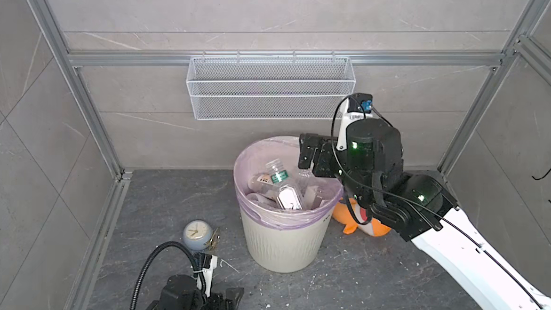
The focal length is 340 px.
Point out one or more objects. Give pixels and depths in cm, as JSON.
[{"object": "cream ribbed trash bin", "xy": [300, 247], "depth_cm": 85.2}, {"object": "white wire mesh basket", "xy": [226, 92], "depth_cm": 95.2}]
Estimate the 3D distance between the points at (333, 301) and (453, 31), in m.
0.77
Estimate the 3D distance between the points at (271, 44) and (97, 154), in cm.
67.8
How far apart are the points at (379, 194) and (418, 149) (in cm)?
84.2
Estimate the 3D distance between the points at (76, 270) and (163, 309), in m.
0.55
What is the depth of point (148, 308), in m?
0.65
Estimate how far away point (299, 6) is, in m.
0.83
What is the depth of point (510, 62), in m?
0.93
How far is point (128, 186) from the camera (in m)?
1.20
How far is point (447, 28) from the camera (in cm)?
88.6
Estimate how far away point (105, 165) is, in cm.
120.9
